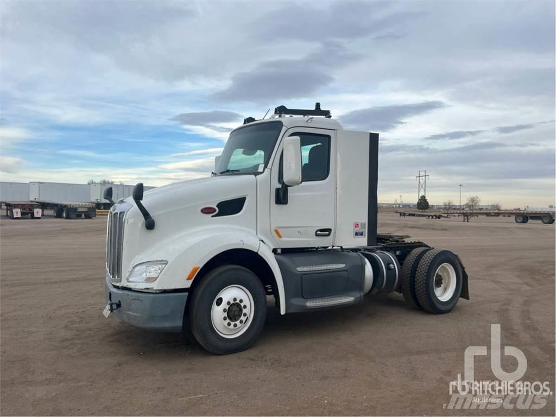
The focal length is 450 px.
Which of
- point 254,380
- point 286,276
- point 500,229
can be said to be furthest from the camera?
point 500,229

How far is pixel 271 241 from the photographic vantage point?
20.9ft

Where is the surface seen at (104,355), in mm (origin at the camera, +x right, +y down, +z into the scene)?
(-2206, 1874, 5719)

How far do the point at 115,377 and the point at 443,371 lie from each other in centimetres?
374

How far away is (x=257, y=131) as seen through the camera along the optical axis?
6.93 meters

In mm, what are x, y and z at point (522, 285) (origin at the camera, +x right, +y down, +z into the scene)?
(5749, 1818, 10570)

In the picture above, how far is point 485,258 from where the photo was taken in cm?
1577

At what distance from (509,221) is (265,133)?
51715 mm

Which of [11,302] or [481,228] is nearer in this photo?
[11,302]

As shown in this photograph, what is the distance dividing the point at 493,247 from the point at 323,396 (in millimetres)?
17858

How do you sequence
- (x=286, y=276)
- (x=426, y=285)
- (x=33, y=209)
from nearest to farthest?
(x=286, y=276)
(x=426, y=285)
(x=33, y=209)

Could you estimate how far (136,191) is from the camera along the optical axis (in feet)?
17.9

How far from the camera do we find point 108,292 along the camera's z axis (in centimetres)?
589

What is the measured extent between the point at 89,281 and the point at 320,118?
281 inches

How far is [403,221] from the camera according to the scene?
42.0 m

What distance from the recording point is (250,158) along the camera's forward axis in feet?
22.0

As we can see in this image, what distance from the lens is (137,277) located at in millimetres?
5414

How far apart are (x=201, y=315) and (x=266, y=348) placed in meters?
1.10

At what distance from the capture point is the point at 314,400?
4.44 meters

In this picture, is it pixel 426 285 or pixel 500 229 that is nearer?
pixel 426 285

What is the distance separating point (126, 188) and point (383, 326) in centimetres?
4826

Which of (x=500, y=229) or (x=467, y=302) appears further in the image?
(x=500, y=229)

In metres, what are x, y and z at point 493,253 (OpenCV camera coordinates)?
(8.38, 1.74, 17.50)
